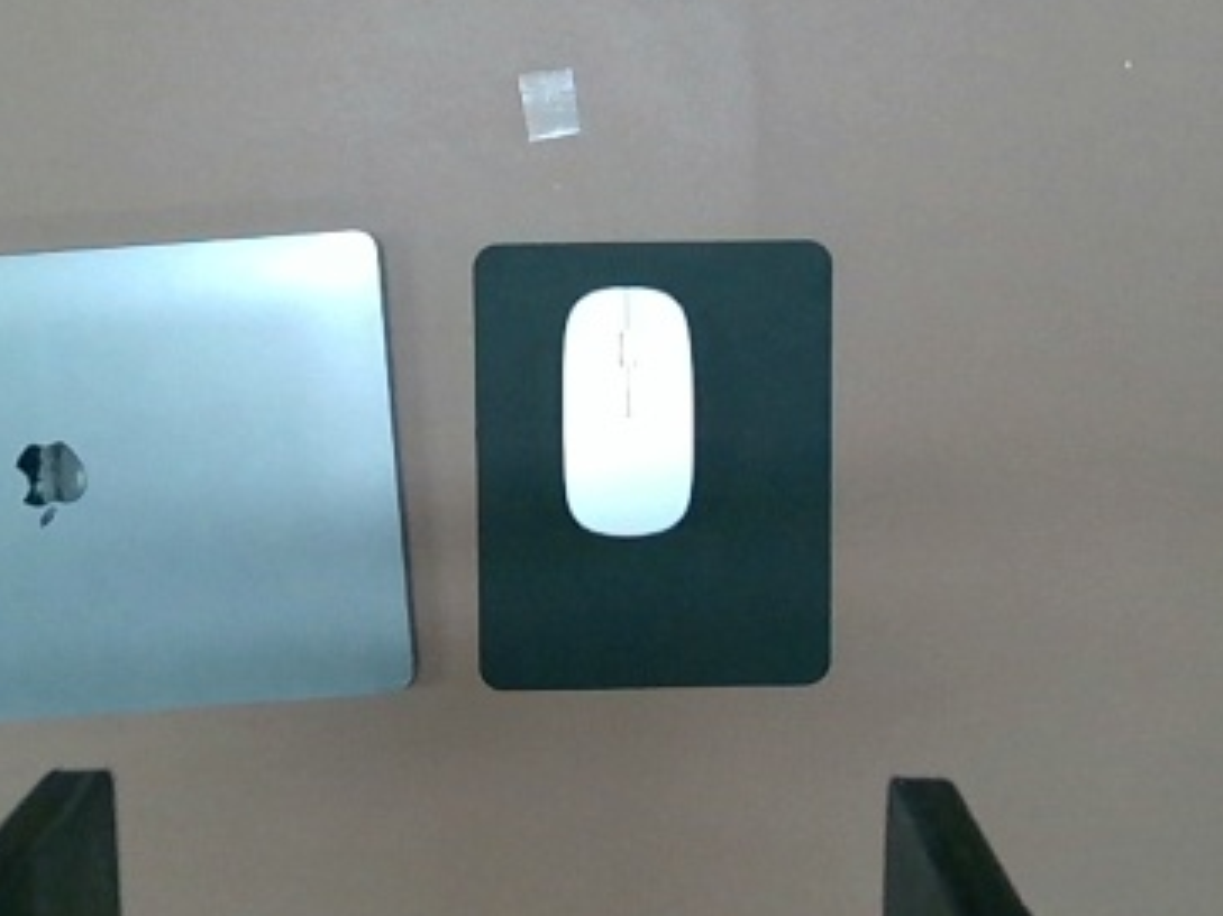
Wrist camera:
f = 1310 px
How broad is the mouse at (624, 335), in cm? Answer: 5.9 cm
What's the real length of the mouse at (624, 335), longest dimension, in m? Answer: 0.115 m
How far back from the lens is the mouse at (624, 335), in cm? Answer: 59.8 cm
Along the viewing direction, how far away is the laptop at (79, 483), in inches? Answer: 23.1 in
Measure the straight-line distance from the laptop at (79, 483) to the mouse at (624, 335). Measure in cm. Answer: 25.5 cm
